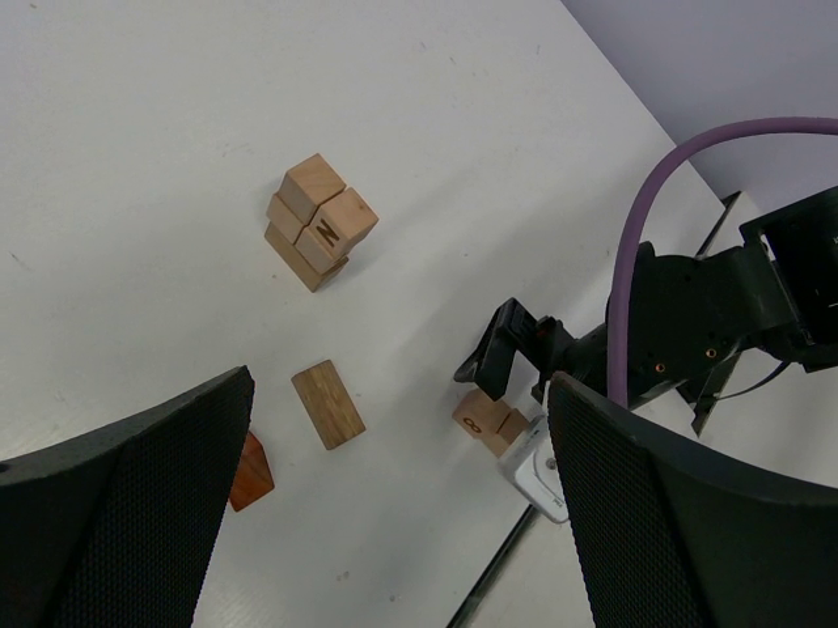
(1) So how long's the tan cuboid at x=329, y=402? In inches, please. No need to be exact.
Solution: 2 in
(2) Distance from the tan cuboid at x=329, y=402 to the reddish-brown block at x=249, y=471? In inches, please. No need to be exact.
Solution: 3 in
